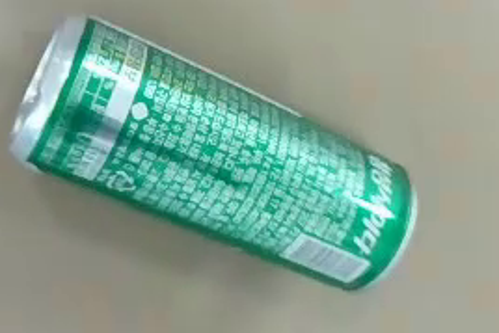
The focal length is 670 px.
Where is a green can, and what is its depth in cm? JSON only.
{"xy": [218, 153], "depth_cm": 20.2}
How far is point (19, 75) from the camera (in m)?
0.23
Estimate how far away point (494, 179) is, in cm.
28.2
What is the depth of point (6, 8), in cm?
22.3
